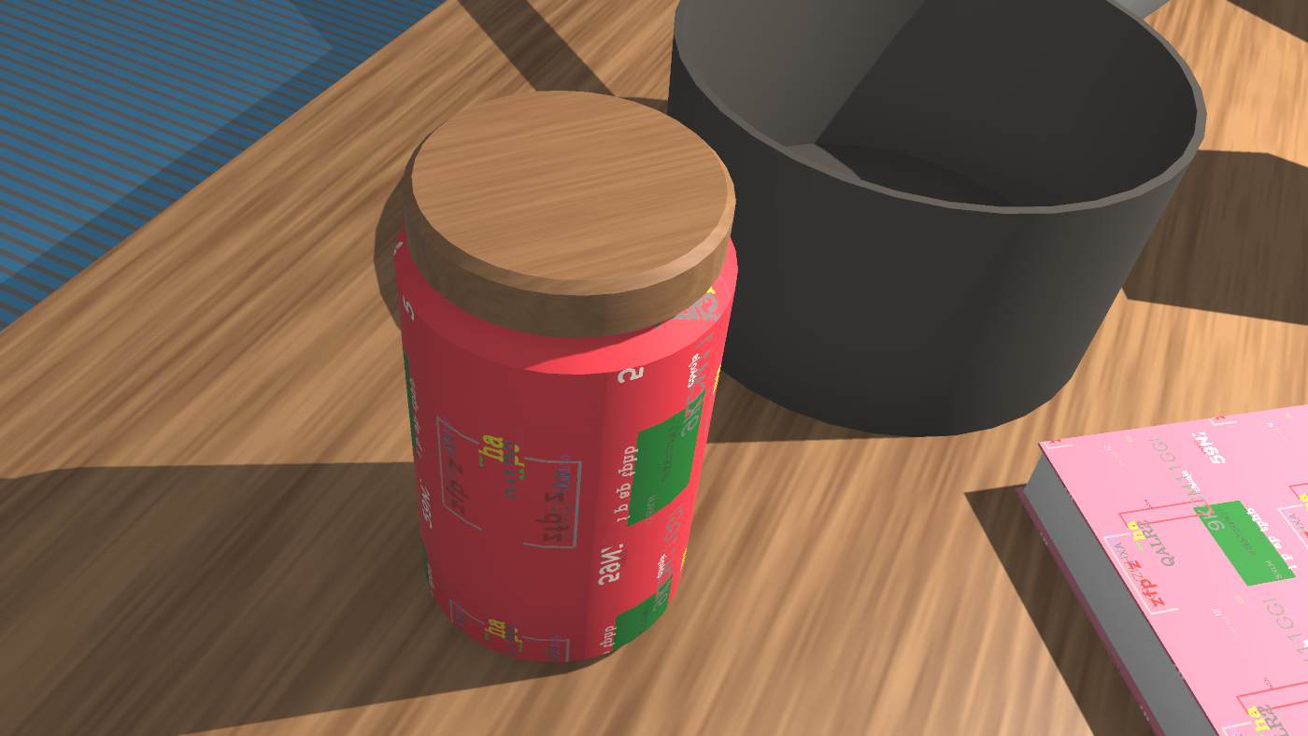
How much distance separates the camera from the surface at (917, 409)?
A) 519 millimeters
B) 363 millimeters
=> B
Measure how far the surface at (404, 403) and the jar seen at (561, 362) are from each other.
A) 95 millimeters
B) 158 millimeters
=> B
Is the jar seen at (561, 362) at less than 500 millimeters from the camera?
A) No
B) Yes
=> B
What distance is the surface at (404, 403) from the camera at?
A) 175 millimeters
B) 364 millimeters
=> B
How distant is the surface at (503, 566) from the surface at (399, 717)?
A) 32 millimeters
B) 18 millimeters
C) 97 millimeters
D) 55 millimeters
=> D
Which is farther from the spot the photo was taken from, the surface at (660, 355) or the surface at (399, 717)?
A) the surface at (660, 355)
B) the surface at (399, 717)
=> B
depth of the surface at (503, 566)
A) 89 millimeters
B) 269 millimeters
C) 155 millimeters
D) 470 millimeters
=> B
